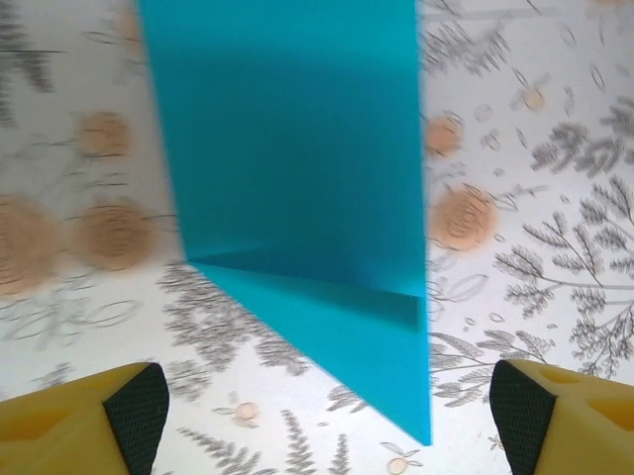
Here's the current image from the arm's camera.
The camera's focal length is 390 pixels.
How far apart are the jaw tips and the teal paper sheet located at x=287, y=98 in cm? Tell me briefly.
Around 11.4 cm to the teal paper sheet located at x=287, y=98.
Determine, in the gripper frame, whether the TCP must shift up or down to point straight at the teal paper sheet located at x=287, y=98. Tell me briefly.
Move up.
